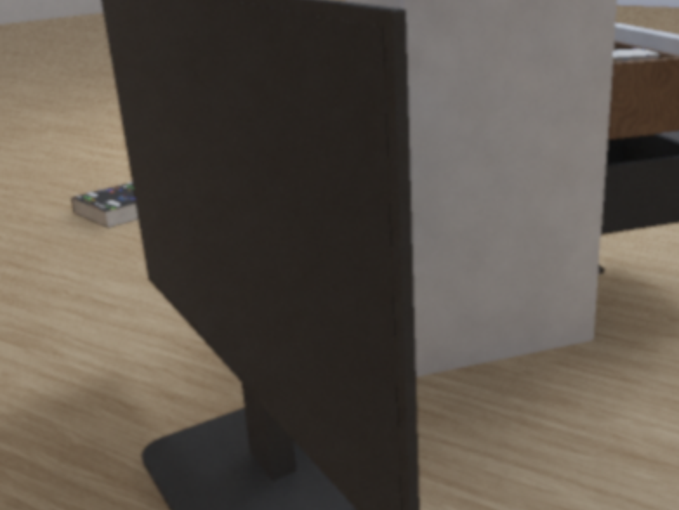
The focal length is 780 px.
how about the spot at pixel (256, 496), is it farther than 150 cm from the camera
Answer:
Nope
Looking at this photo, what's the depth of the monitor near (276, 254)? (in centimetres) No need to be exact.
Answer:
59 cm
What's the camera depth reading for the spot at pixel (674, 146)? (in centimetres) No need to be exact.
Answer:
101 cm
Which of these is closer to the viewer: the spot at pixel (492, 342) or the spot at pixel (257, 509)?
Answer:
The spot at pixel (257, 509)
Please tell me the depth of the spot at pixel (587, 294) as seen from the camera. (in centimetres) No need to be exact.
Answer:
95 cm
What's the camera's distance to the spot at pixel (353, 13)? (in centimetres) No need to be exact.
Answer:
41 cm
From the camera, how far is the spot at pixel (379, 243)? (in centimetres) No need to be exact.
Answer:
44 cm
